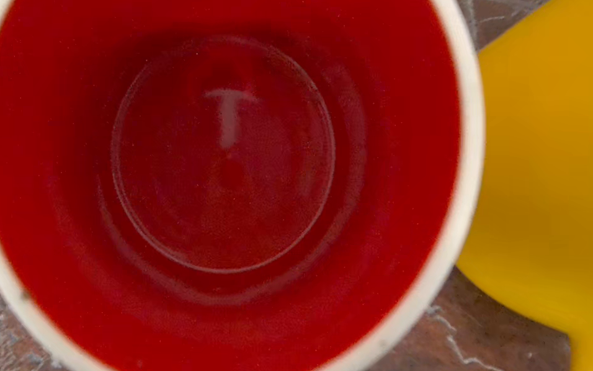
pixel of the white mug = (221, 145)
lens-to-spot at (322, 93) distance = 12.0 cm.
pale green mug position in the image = Can't see any pale green mug.
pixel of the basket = Not in frame.
